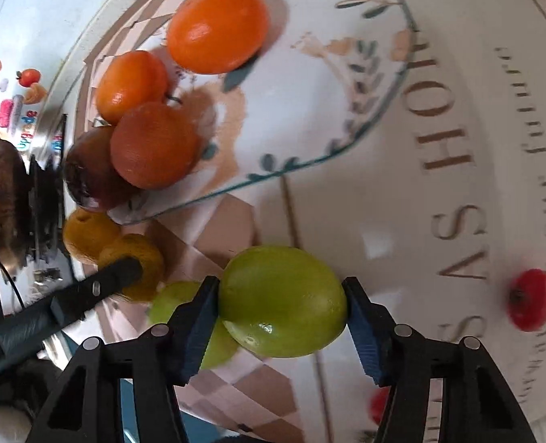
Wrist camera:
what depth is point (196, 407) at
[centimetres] 20.6 centimetres, roughly.
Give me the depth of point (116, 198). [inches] Looks like 5.9 inches.
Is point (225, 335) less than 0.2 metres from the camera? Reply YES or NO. YES
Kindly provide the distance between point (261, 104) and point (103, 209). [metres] I get 0.131 metres.
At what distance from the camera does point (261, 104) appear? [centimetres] I'd say 13.2 centimetres.
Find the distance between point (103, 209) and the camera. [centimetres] About 15.0 centimetres.
